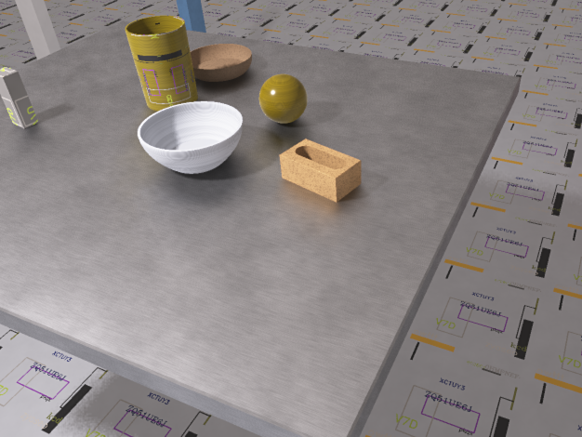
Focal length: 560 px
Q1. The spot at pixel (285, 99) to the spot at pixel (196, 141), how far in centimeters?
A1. 13.4

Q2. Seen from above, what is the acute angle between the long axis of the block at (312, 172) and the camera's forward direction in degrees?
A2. 43

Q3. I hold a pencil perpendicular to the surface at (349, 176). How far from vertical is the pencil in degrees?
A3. 89

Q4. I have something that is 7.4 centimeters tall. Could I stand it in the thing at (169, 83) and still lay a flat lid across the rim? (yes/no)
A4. yes

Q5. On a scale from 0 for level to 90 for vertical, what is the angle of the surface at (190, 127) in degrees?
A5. 55

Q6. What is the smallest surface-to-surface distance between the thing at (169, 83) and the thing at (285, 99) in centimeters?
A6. 12.6

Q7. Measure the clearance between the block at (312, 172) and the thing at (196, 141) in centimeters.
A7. 6.2

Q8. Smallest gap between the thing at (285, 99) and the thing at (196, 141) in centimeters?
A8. 4.9

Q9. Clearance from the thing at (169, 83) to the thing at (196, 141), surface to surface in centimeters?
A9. 8.9

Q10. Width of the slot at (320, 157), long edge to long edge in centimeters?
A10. 2.4

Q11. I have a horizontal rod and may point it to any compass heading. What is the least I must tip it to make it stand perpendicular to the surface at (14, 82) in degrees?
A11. 0

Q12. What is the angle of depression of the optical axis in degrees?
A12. 38

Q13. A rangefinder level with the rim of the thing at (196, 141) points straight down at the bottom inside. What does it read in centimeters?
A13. 4.4

